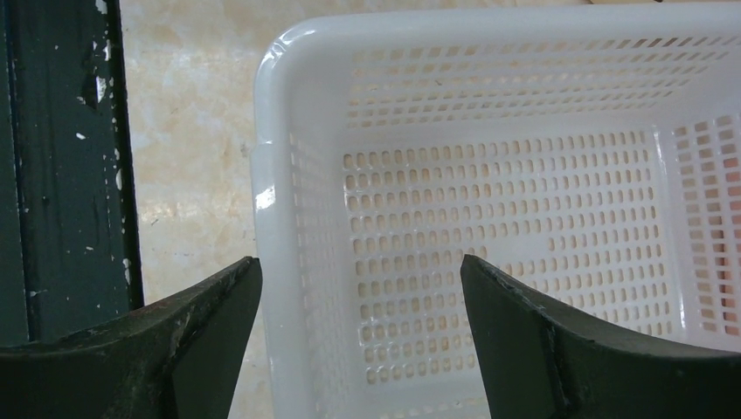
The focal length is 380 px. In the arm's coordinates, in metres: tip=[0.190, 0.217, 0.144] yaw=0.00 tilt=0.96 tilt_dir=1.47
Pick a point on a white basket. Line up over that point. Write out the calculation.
White basket: at (513, 135)
Where the gripper would land: (336, 254)
Gap right in the image ≈ 0.140 m
Gap up in the image ≈ 0.096 m
Image right, in the arm's axes = (cos(yaw), sin(yaw)) = (cos(0.00), sin(0.00)) = (1.000, 0.000)
Image up, in the arm's axes = (-sin(yaw), cos(yaw)) = (0.000, 1.000)
Move = gap right * image right + gap up * image up = 0.140 * (1.000, 0.000) + 0.096 * (0.000, 1.000) = (0.140, 0.096) m
Target = tip + move = (0.190, 0.217) + (0.140, 0.096) = (0.330, 0.313) m
Length of the move = sqrt(0.140^2 + 0.096^2) = 0.170 m
Already lined up (within 0.02 m)? 0.170 >= 0.02, so no
